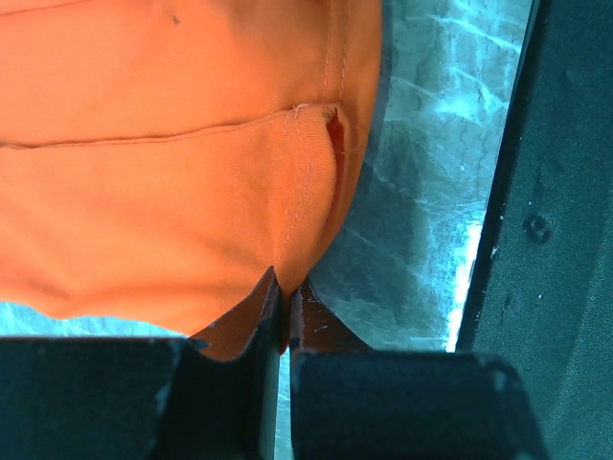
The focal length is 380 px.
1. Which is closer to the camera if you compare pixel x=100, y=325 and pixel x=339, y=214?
Pixel x=339, y=214.
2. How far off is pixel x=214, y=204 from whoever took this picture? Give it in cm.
16 cm.
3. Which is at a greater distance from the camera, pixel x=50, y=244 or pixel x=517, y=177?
Pixel x=50, y=244.
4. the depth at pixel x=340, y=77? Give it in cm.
14 cm.
